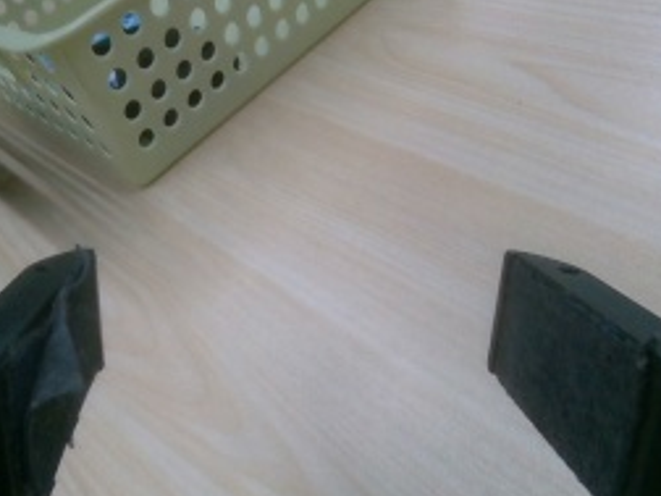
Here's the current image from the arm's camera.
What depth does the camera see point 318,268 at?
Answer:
Approx. 211 mm
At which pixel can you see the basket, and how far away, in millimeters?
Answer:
187,19, 228 mm
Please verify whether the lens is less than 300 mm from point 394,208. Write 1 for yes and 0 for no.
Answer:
1
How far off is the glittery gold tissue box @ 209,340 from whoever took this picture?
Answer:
Not in frame
